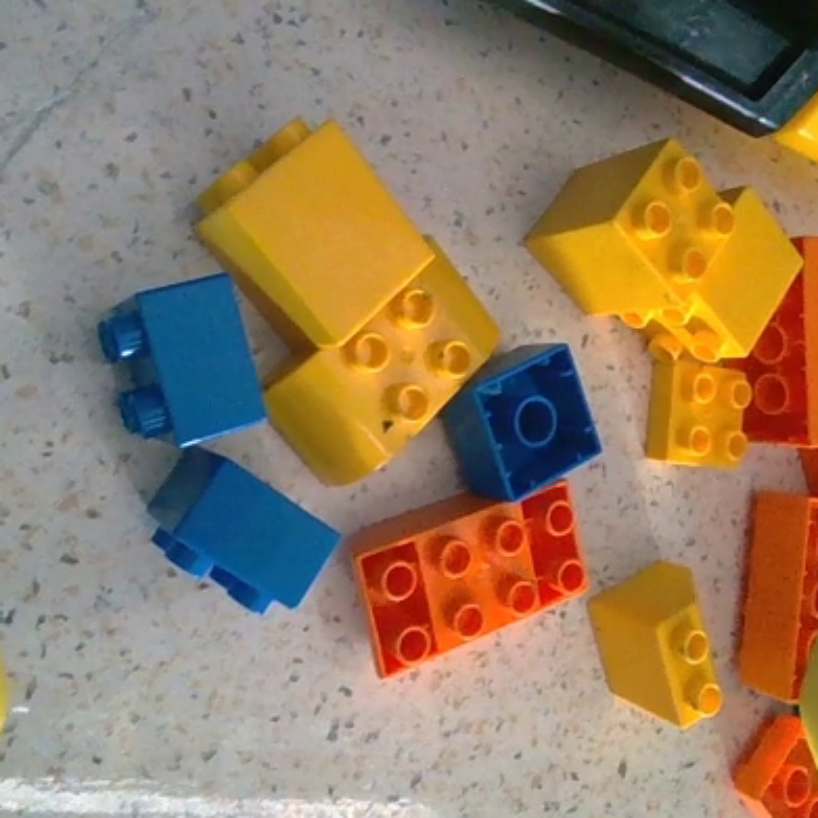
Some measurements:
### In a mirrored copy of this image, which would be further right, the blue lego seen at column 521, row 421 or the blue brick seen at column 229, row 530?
the blue brick

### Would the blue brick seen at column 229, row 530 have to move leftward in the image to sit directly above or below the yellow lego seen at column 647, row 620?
no

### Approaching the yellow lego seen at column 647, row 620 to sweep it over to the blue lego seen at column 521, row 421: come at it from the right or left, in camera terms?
right

